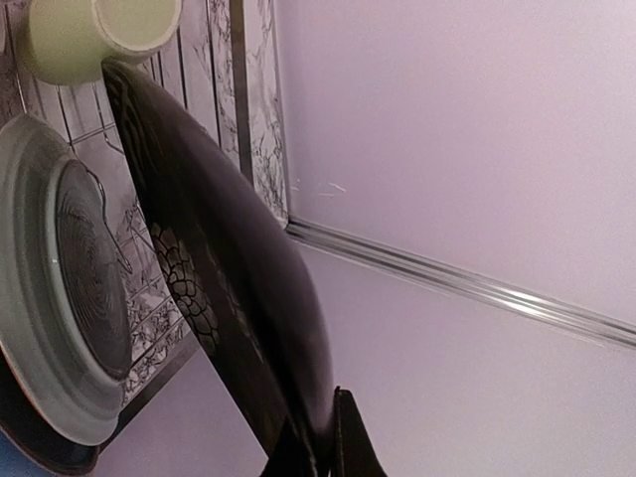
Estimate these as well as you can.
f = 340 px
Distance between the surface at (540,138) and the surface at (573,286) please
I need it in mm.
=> 270 mm
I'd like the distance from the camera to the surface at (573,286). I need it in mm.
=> 451 mm
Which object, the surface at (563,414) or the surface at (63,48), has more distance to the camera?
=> the surface at (563,414)
